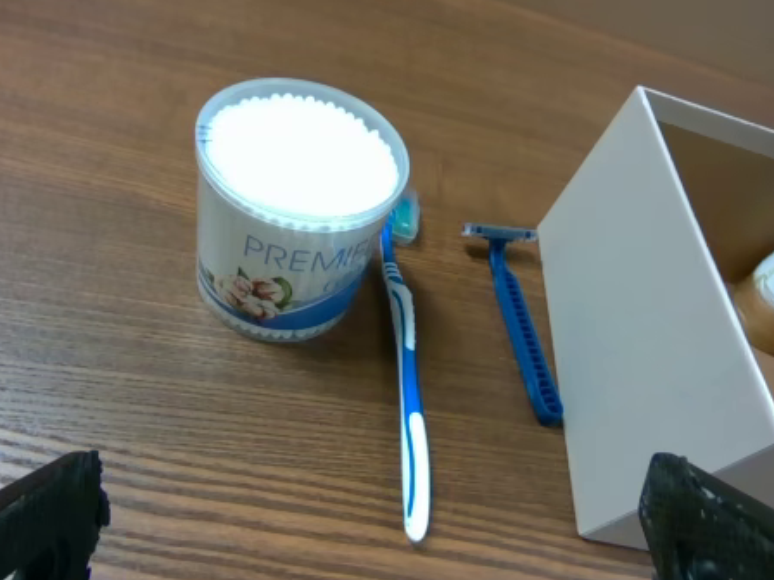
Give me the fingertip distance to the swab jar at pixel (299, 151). Around 14.4cm, I'd say.
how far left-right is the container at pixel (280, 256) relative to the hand That's 3.4cm to the left.
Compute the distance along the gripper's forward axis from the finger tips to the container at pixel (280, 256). About 11.4cm along the axis.
